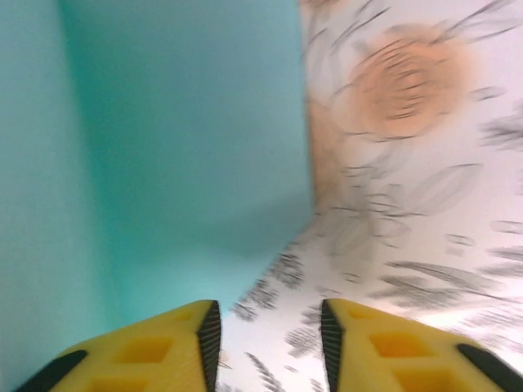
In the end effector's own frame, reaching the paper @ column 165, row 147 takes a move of 3.7 centimetres left, 3.9 centimetres up and 3.9 centimetres forward.
